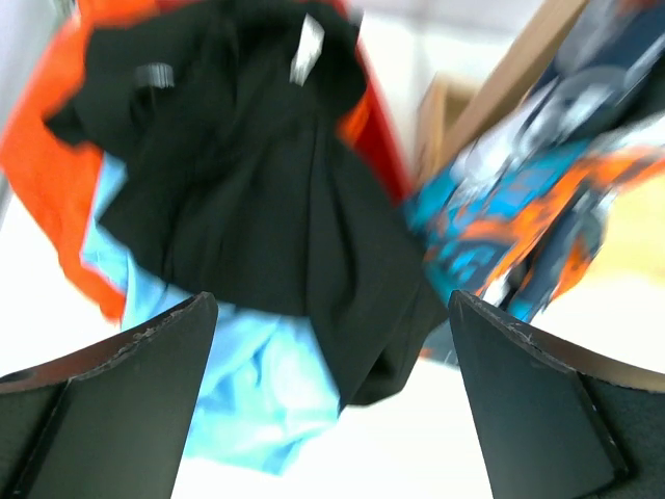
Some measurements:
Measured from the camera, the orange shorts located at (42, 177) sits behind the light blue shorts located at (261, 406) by 3 inches.
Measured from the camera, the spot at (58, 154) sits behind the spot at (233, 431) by 3 inches.
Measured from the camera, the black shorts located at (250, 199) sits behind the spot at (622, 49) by 7 inches.
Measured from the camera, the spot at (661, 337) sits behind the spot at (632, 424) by 17 inches.
